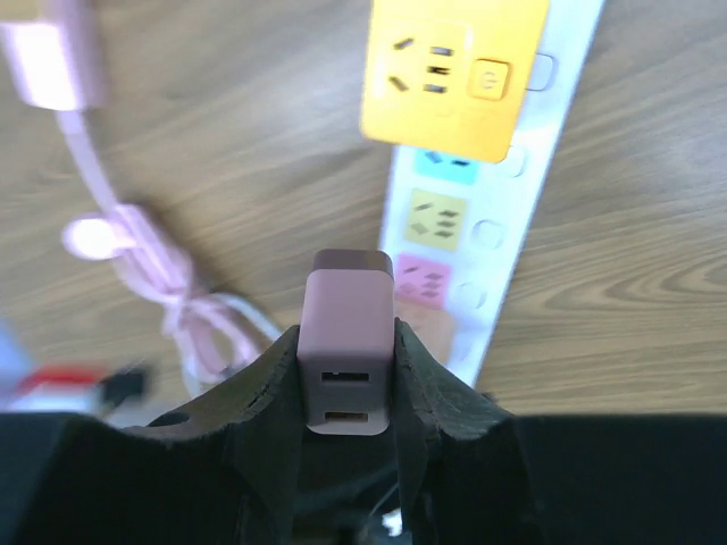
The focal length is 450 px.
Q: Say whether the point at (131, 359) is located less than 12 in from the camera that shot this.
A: no
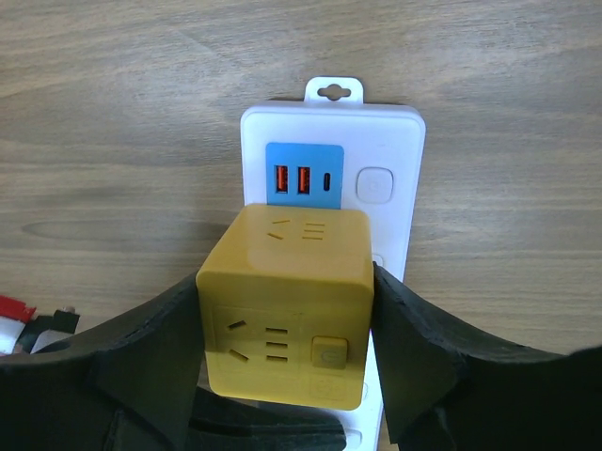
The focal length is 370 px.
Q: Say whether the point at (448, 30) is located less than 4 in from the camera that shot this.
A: no
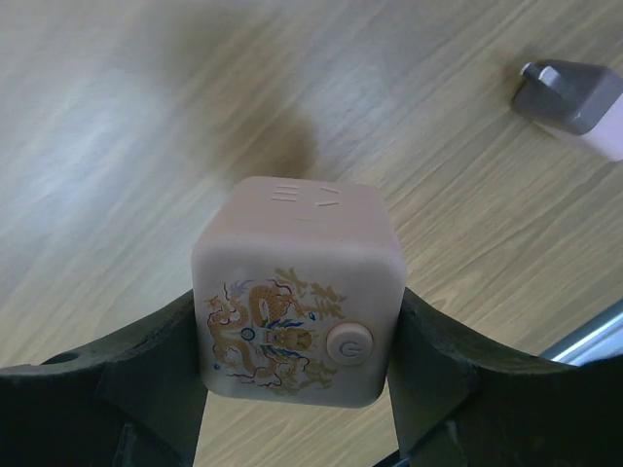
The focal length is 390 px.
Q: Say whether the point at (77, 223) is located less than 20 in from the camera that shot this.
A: yes
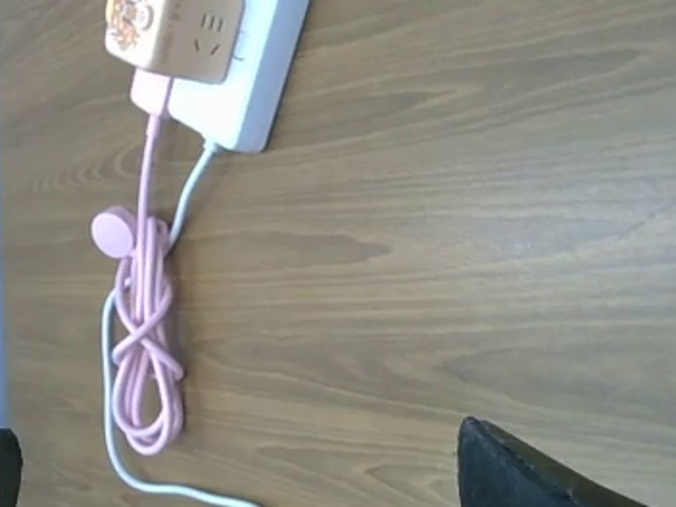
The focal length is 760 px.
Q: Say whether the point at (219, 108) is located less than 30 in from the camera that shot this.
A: yes
